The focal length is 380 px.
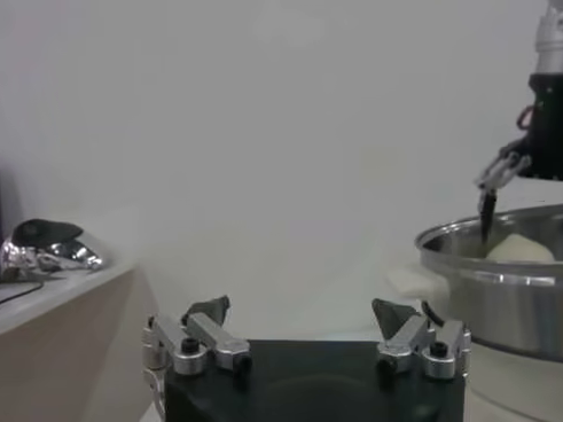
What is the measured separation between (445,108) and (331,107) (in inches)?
8.04

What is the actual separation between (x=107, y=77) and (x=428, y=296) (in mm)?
698

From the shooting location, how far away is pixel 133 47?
28.39 inches

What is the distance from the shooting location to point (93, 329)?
2.605 ft

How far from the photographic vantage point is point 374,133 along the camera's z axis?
0.690 m

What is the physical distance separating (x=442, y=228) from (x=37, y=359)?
0.863 meters

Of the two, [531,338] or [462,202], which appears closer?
[531,338]

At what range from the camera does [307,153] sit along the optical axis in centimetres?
70.6

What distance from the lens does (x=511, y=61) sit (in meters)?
0.652

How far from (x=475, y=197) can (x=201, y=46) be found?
1.903 feet

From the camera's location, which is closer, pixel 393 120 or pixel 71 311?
pixel 393 120

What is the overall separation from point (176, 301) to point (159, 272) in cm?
6.6

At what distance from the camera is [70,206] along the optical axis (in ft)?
2.526

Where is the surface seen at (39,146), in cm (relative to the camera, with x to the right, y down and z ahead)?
(-48.7, -13.0, 76.4)

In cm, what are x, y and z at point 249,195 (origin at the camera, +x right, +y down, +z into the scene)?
(-6.1, -3.0, 72.6)

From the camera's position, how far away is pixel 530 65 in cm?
65.1

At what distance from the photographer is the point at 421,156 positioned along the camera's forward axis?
685mm

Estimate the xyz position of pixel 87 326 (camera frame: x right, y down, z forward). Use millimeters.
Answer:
(-407, 242, 795)

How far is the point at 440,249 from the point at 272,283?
37.2 centimetres

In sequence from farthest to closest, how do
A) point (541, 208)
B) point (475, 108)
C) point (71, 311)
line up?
point (71, 311)
point (475, 108)
point (541, 208)

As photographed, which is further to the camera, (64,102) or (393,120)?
(64,102)

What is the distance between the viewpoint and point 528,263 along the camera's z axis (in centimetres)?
27.2

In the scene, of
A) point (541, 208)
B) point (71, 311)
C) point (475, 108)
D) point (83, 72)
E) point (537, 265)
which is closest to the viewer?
point (537, 265)
